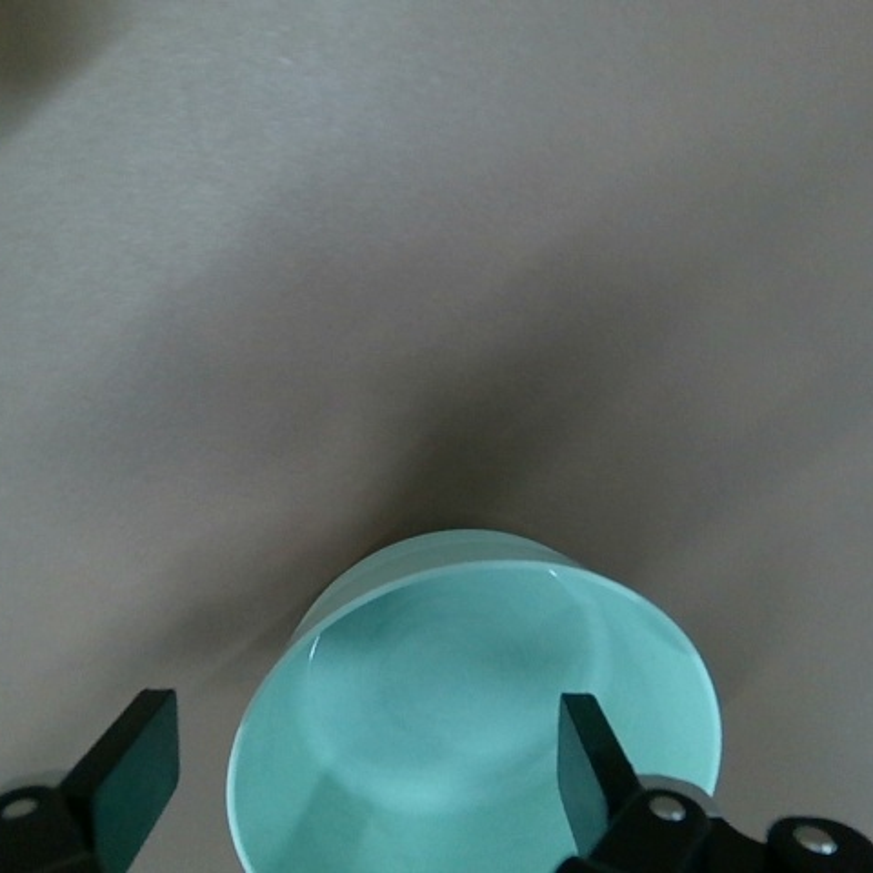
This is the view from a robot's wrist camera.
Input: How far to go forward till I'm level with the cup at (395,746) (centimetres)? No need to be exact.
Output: 4
